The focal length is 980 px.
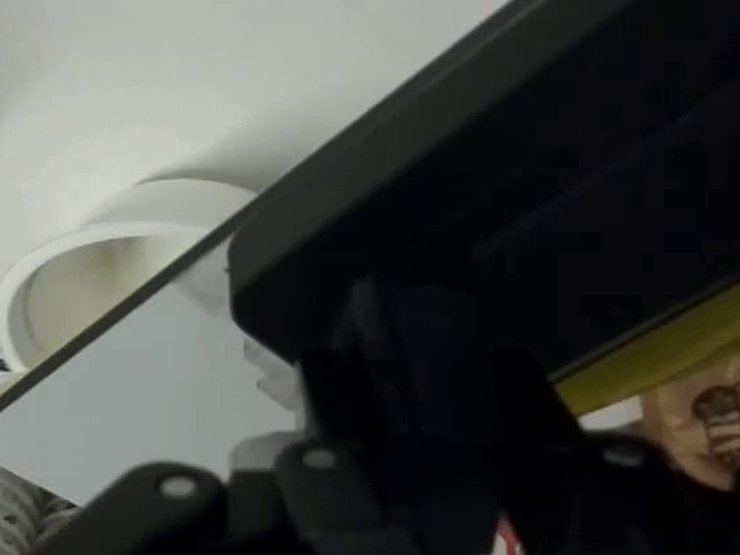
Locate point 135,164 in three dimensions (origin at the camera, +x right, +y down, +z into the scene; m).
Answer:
(-0.092, -0.044, 0.372)

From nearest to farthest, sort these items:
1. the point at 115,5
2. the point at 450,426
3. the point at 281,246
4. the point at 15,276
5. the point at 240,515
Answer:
the point at 240,515, the point at 450,426, the point at 281,246, the point at 115,5, the point at 15,276

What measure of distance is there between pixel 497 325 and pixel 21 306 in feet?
0.792

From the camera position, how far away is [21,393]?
21.7 centimetres

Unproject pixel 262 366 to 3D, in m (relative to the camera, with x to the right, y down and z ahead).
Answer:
(-0.024, 0.020, 0.215)

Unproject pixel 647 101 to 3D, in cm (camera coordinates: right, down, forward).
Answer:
(4.1, -2.6, 15.4)

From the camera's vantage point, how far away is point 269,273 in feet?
0.546

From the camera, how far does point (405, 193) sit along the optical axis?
0.525 ft

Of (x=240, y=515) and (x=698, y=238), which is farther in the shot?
(x=698, y=238)

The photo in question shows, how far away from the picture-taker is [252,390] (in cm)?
22.0

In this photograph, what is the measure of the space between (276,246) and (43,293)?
0.231 meters

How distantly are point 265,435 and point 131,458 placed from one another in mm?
36

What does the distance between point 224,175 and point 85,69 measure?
6.8cm

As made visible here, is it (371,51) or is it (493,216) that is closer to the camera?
(493,216)

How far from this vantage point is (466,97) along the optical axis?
15.4cm

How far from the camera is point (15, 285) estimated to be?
13.57 inches

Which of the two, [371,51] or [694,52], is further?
[371,51]

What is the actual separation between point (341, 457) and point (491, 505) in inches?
1.31

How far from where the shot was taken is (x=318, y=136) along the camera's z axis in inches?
14.14

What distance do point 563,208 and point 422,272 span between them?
25 millimetres

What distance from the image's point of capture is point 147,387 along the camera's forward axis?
217mm

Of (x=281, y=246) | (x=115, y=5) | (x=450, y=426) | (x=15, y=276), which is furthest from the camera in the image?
(x=15, y=276)

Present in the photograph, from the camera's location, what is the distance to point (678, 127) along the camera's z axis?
15.9cm
